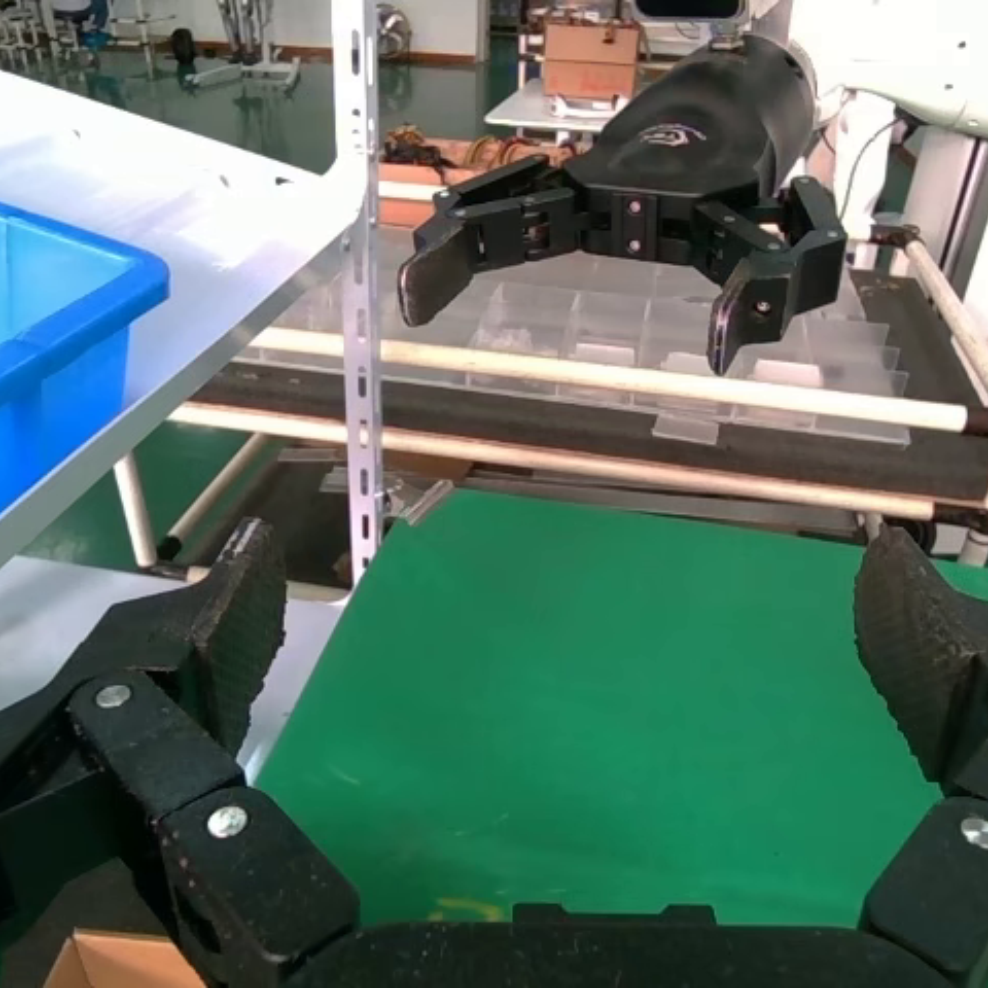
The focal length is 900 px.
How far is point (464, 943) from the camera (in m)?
0.072
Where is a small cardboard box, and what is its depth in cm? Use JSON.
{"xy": [587, 50], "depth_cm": 325.0}
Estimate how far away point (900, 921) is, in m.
0.076
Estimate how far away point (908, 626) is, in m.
0.139
